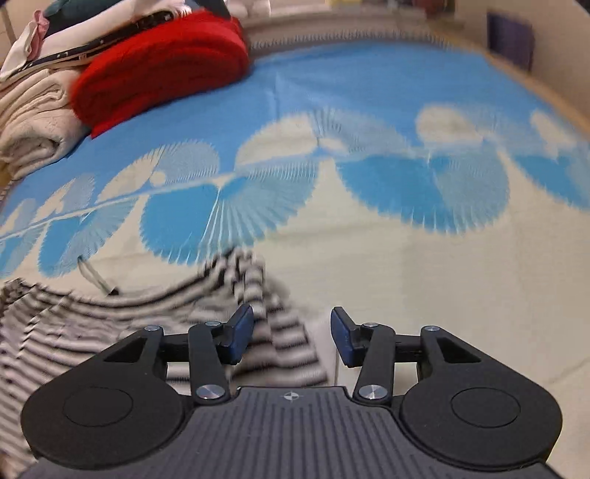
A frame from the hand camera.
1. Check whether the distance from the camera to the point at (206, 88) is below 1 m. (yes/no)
yes
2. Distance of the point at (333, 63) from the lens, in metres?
0.651 m
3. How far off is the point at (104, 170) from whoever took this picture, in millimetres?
517 mm
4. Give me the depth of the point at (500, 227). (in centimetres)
25.7 cm
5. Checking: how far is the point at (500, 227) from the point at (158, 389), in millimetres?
349 mm
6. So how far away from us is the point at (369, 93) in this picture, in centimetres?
49.7 cm
